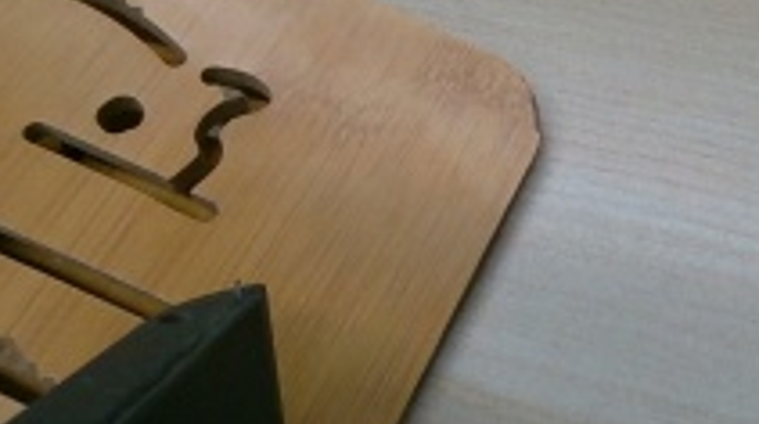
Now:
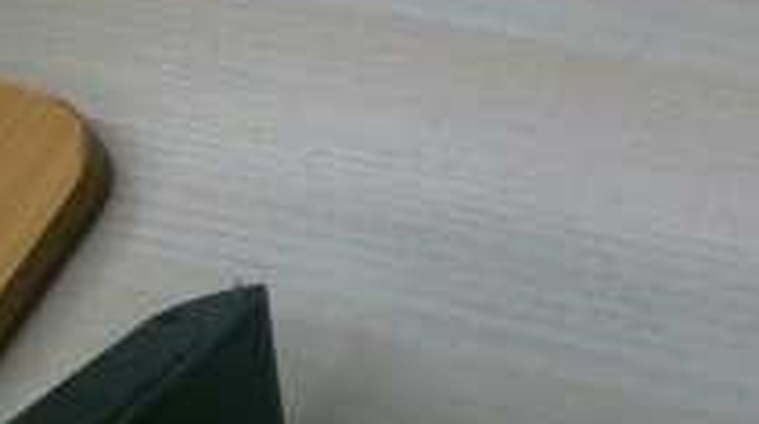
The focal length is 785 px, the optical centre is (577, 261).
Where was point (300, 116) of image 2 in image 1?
[539, 59]
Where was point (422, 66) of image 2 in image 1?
[648, 17]
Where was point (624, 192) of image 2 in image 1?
out of view
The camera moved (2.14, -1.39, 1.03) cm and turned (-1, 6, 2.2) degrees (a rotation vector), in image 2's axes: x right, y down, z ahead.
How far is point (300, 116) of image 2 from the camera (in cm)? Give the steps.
Same point in image 1: (539, 59)
Lens distortion: small
Without the rotation = (539, 59) rotated by (1, -6, -2.2) degrees = (447, 45)
Shift in x = 447 - 300 = 147 px
Pixels from centre = 447 - 577 = -130 px
Depth = (focal length * move right - pixels from centre * move ahead) / shift = (785 * 2.14 - (-130) * 1.03) / 147 = (1679.9 - (-133.9)) / 147 = 1813.8 / 147 = 12.3 cm
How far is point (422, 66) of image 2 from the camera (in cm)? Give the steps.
Same point in image 1: (648, 17)
Lens distortion: small
Without the rotation = (648, 17) rotated by (1, -6, -2.2) degrees = (556, 2)
Shift in x = 556 - 422 = 134 px
Pixels from centre = 556 - 577 = -21 px
Depth = (focal length * move right - pixels from centre * move ahead) / shift = (785 * 2.14 - (-21) * 1.03) / 134 = (1679.9 - (-21.63)) / 134 = 1701.53 / 134 = 12.7 cm
